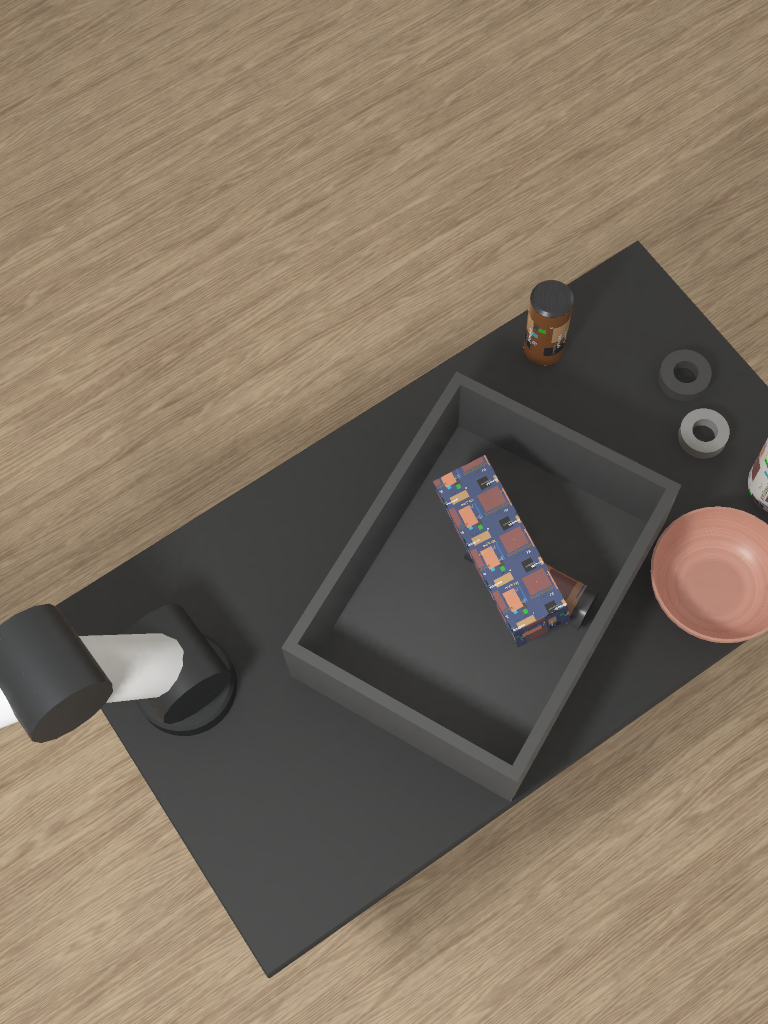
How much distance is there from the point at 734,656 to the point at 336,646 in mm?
948

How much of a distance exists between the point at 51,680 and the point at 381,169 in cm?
169.0

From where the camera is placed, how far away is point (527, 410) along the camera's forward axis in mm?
1681

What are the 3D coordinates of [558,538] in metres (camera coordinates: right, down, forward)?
(0.216, 0.033, 1.745)

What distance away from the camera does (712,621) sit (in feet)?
5.568

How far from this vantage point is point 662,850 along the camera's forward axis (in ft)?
7.449

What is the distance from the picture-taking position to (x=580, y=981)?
2.200 m

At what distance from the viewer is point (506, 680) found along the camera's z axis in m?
1.680

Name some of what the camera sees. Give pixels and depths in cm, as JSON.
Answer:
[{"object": "bowl", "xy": [714, 574], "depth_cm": 172.1}]

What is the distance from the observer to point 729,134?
2.776m

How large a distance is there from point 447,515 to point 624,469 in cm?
23.5

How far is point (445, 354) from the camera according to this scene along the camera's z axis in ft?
8.575

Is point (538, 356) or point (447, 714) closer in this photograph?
point (447, 714)

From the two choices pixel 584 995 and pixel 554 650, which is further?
pixel 584 995

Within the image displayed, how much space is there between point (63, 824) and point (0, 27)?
165.9 cm

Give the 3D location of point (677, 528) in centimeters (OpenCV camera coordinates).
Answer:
(35.6, 2.0, 170.7)

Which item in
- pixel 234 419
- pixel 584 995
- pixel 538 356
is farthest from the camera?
pixel 234 419

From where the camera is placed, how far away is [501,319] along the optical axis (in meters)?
2.638
